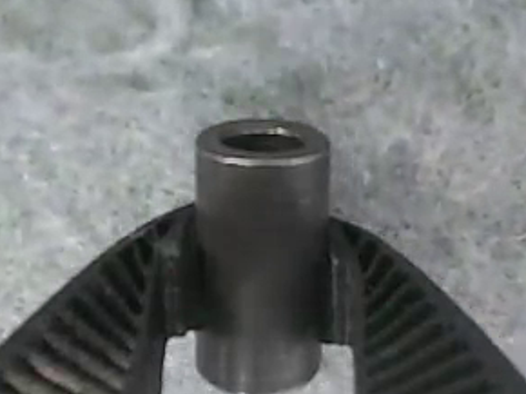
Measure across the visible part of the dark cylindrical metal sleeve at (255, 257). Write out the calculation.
True size ≈ 1.7 cm
Edge pixels: (204, 257), (323, 257)
Size in pixels = 323 − 204 = 119 px
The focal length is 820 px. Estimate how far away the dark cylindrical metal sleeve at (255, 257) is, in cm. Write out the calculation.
Distance = focal length × true size / size in pixels = 820 × 1.7 / 119 = 11.7 cm
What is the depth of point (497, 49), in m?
0.127
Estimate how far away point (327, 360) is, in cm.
13.7
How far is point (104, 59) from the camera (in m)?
0.125
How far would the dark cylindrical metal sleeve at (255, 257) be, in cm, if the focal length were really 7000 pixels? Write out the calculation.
Distance = focal length × true size / size in pixels = 7000 × 1.7 / 119 = 100.0 cm
